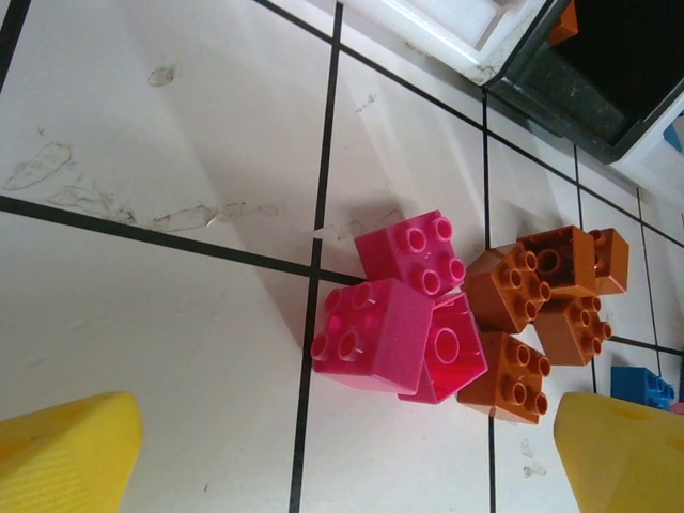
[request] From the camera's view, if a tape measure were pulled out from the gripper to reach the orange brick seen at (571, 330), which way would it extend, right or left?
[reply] right
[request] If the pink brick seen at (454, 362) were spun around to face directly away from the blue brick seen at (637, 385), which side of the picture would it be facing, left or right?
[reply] left
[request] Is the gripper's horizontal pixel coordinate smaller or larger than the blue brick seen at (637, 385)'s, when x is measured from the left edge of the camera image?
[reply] smaller
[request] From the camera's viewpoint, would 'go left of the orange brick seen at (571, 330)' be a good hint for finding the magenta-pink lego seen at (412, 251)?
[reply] yes
